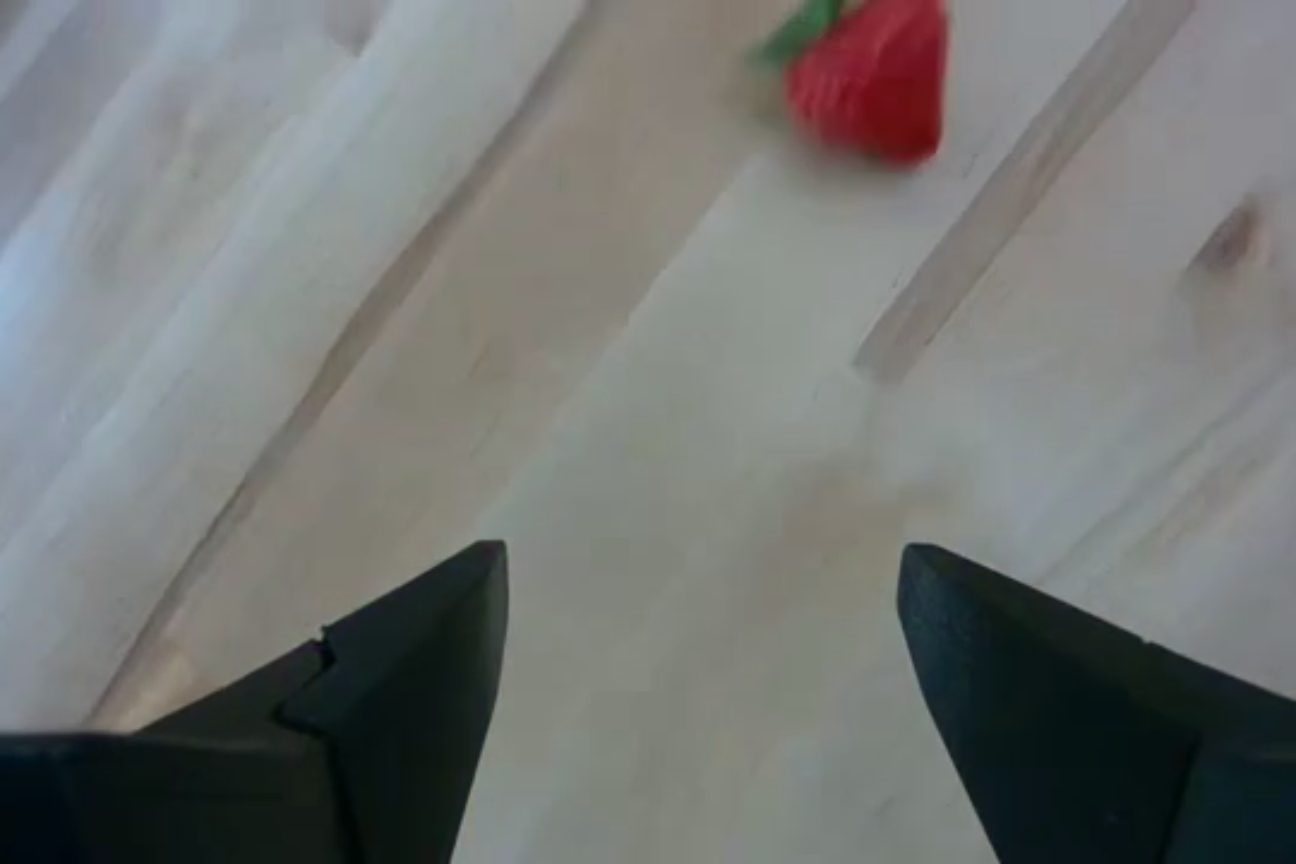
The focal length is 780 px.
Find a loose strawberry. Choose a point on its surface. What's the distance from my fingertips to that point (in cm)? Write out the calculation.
Where the fingertips would meet: pixel (707, 575), depth ≈ 11.0 cm
Loose strawberry: pixel (874, 70), depth ≈ 14.4 cm
Ahead = object depth - fingertip depth = 14.4 - 11.0 = 3.4 cm
Right of the fingertips ≈ 3.5 cm
Down from the fingertips ≈ -8.8 cm
Straight-line distance = √(ahead² + right² + down²) = √(3.4² + 3.5² + (-8.8)²) = 10.1 cm
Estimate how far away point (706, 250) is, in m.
0.172
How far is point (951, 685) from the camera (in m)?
0.092
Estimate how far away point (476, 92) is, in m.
0.176
